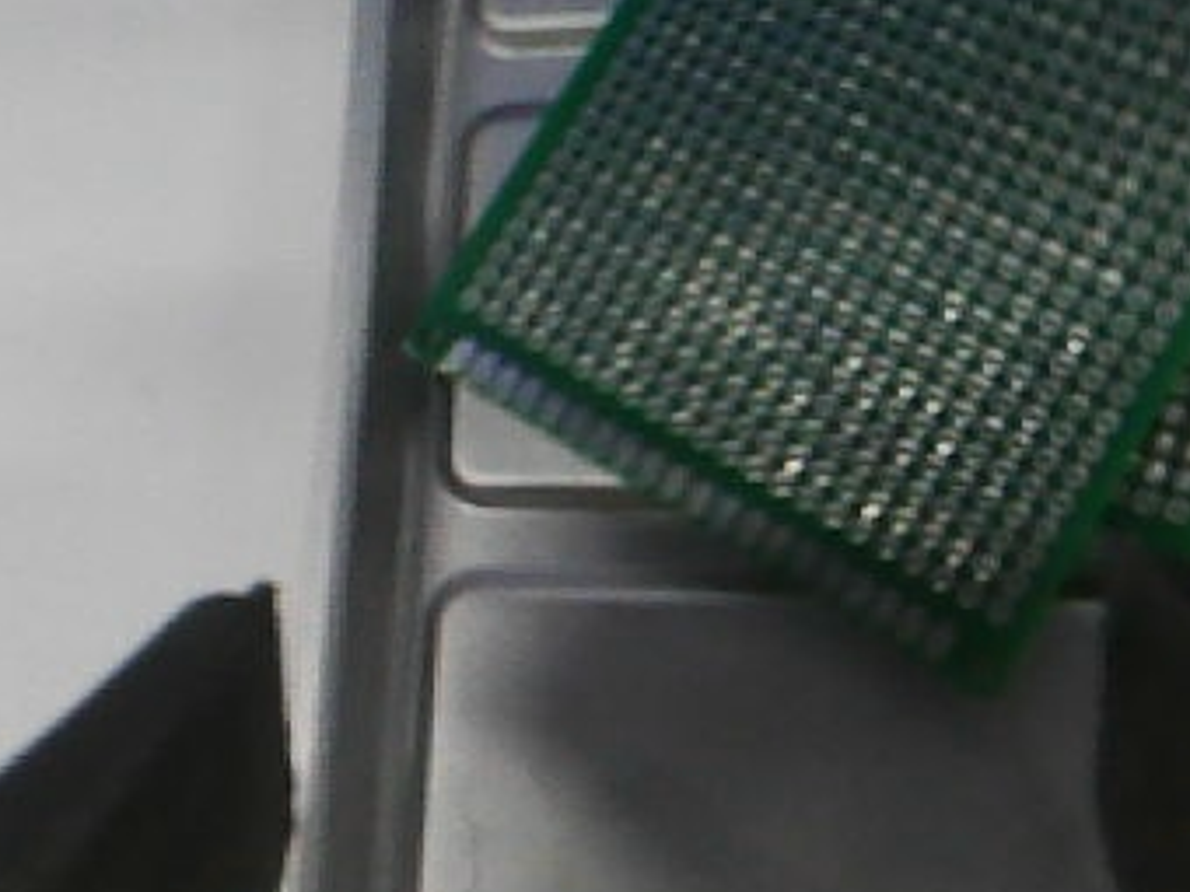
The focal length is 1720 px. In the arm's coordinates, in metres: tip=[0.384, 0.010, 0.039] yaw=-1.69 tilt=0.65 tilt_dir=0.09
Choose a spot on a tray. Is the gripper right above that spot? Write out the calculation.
Tray: at (652, 841)
Where the gripper would land: (763, 706)
Error right in the picture ≈ -0.010 m
Error up in the picture ≈ -0.011 m
Picture right, in the arm's axes = (cos(yaw), sin(yaw)) = (cos(-1.69), sin(-1.69)) = (-0.119, -0.993)
Picture up, in the arm's axes = (-sin(yaw), cos(yaw)) = (0.993, -0.119)
Move = error right × picture right + error up × picture up = -0.010 × (-0.119, -0.993) + (-0.011) × (0.993, -0.119) = (-0.010, 0.011) m
New position = tip + move = (0.384, 0.010) + (-0.010, 0.011) = (0.374, 0.021) m
Distance to move = √((-0.010)² + 0.011²) = 0.015 m
Lined up (within 0.02 m)? 0.015 < 0.02, so yes
